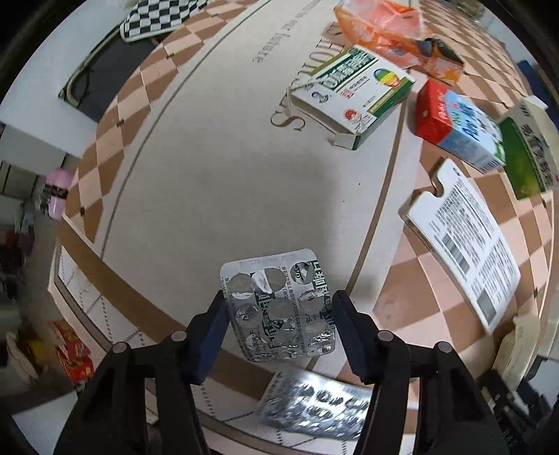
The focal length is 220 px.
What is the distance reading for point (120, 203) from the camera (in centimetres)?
15.7

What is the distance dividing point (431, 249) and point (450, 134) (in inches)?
3.59

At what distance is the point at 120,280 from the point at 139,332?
4.9cm

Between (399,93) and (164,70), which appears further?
(164,70)

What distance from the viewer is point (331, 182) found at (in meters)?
0.135

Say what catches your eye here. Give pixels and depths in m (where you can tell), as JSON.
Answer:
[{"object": "white barcoded box", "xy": [464, 244], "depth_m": 0.116}, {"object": "green-and-white medicine box", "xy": [353, 94], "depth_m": 0.131}, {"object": "orange plastic bag", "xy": [387, 32]}, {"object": "red-and-blue carton", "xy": [457, 126]}, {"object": "silver blister pack", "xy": [279, 308], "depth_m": 0.111}]

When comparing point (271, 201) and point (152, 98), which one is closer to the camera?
point (271, 201)

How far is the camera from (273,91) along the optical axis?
0.152 metres

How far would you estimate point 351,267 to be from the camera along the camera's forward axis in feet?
0.421

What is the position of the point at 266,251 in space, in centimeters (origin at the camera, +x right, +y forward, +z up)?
(-0.9, 13.6, -0.9)

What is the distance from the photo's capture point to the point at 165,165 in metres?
0.154

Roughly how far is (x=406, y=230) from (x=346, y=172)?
0.185 feet

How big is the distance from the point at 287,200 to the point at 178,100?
0.155m

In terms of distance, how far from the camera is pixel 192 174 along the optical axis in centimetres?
14.9

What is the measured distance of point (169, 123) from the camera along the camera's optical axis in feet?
0.523

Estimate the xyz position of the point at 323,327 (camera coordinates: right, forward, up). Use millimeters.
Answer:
(23, 109, -49)

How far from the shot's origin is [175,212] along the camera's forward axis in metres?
0.147

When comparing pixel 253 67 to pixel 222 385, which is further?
pixel 253 67
